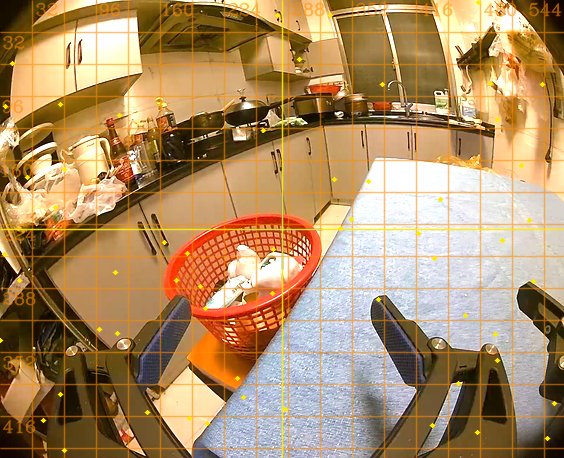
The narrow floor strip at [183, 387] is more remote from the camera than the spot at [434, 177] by 12.9 inches.
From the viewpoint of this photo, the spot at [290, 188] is 52.2 inches away.
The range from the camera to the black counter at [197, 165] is 29.0 inches.
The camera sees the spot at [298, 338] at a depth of 6.1 inches.
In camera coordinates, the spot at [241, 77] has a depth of 56.6 inches.
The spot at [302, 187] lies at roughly 57.6 inches from the camera.
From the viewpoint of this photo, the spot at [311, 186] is 61.6 inches away.
